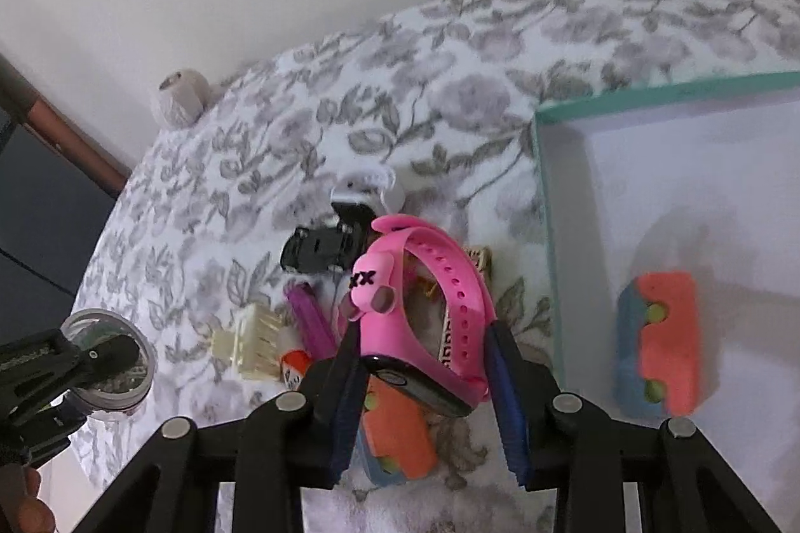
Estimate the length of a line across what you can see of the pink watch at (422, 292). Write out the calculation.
Actual size ≈ 5.4 cm
Opposite edges: (412, 397), (430, 224)
Apparent size = √((430 - 412)² + (397 - 224)²) = 174 px
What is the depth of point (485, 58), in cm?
33.3
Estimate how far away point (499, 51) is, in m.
0.33
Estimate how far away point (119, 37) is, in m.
0.60
